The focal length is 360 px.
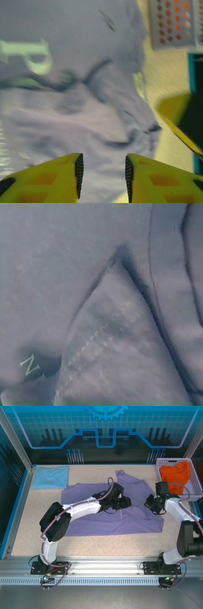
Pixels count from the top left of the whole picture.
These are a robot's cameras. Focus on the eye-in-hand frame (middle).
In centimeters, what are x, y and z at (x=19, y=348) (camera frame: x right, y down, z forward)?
(-4.4, 2.4, 19.4)

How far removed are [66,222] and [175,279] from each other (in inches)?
2.29

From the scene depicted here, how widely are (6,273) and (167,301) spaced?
0.09m

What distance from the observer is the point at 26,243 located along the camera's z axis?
185 mm

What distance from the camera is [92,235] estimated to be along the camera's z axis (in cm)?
16.9

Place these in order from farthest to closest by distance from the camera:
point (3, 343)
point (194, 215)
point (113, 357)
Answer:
point (3, 343), point (113, 357), point (194, 215)

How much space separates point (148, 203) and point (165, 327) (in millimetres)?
53

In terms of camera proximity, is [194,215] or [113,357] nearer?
[194,215]

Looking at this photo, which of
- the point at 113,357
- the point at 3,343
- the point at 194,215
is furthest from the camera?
the point at 3,343

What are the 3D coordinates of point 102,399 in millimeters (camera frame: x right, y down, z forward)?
(0, 46, 173)

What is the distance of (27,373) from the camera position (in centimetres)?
19.3

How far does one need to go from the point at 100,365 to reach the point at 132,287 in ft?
0.14

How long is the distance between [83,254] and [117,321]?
0.115 ft

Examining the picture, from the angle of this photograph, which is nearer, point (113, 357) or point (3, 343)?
point (113, 357)

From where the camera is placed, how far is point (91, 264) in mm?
171

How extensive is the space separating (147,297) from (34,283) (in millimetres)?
60

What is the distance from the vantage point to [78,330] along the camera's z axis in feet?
0.58

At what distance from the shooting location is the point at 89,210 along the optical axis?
169 millimetres

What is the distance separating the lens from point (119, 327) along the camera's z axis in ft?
0.55

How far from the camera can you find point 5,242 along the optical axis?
0.626 feet

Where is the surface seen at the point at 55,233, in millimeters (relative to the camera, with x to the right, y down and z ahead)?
(-22, -34, 177)

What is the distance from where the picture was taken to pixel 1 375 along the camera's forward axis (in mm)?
201

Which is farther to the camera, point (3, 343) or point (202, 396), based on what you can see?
point (3, 343)
